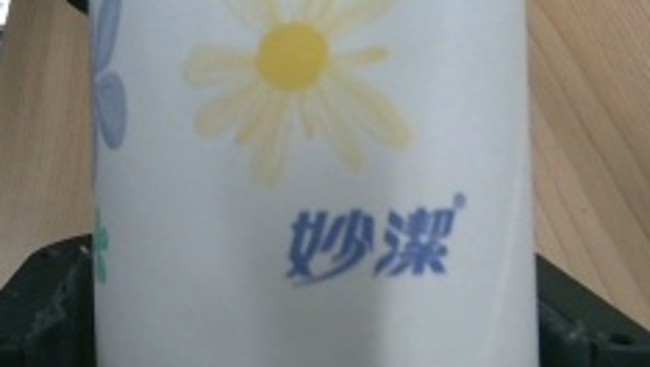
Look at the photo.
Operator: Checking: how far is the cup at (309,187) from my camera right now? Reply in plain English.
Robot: The camera is 0.06 m from the cup at (309,187).
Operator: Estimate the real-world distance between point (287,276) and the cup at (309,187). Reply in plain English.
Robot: Around 0.01 m, point to point.
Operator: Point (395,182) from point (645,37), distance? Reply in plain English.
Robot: I'd say 0.24 m.
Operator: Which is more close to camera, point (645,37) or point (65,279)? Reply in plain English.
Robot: Going with point (65,279).
